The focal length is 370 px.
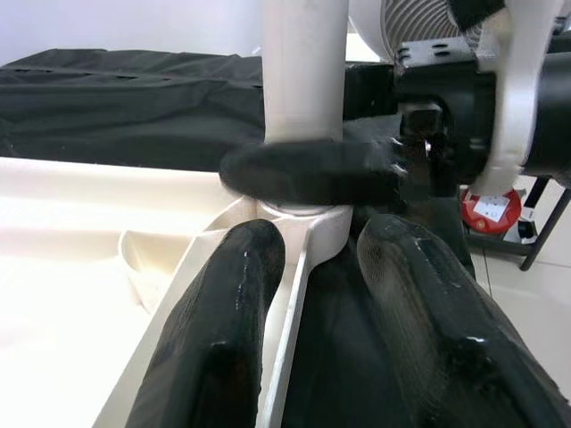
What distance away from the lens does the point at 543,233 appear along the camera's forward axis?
3.303ft

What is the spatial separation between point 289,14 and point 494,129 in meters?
0.094

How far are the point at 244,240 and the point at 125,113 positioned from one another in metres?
0.381

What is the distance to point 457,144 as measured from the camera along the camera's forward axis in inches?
4.90

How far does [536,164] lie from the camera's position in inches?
4.78

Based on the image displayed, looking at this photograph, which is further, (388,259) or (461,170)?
(461,170)

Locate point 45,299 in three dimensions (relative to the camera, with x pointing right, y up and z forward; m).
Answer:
(-0.134, -0.047, 0.197)

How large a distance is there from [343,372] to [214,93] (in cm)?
33.7

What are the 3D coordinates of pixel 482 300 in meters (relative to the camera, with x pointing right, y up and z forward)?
(0.033, -0.015, 0.061)

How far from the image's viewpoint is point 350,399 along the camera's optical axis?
16.0 cm

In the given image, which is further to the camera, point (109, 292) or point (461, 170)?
point (109, 292)

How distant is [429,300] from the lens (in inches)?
2.44

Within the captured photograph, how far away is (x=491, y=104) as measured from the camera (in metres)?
0.122

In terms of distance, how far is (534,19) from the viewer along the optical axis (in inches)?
3.95

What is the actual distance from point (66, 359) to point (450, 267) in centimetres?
18.1

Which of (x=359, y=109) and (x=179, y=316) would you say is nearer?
(x=179, y=316)

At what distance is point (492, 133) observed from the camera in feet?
0.403

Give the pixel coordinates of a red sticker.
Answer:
[489,207]
